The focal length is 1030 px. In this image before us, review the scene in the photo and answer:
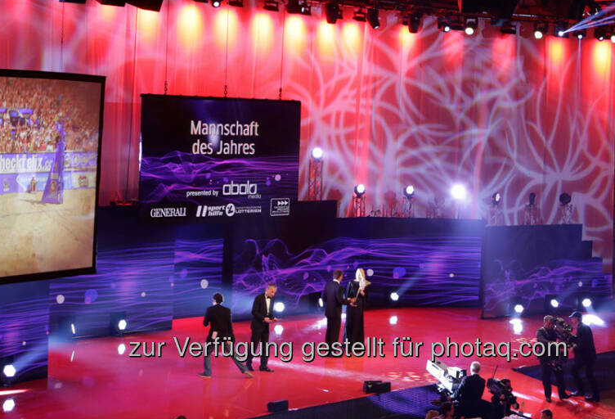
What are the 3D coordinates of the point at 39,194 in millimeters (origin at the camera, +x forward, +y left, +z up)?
(12187, 3107, 167)

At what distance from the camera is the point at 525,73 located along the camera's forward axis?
20.4 metres

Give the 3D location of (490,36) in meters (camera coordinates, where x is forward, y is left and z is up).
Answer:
(20.06, -3.54, 3.34)

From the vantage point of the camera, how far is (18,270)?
39.4 ft

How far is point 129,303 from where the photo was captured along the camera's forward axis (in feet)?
51.9

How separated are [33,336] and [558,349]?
275 inches

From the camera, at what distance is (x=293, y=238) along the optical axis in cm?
1750

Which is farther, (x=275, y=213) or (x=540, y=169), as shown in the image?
(x=540, y=169)

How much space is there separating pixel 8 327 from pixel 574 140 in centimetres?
1243

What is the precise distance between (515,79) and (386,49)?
295 cm

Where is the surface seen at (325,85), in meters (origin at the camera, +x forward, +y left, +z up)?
(18.40, -0.32, 2.18)

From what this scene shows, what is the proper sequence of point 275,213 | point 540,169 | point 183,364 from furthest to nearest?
point 540,169
point 275,213
point 183,364

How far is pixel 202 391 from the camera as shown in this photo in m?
12.7

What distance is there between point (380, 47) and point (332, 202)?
3256 millimetres

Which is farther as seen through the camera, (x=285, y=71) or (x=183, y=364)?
(x=285, y=71)

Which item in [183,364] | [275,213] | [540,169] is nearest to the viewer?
[183,364]

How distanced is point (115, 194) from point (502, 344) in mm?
6458

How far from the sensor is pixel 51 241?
40.6 ft

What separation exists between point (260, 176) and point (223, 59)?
2102mm

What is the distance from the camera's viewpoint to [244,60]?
17.5 meters

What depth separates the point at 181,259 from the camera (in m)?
16.6

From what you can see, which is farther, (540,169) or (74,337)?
(540,169)

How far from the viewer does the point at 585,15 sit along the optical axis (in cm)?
1826
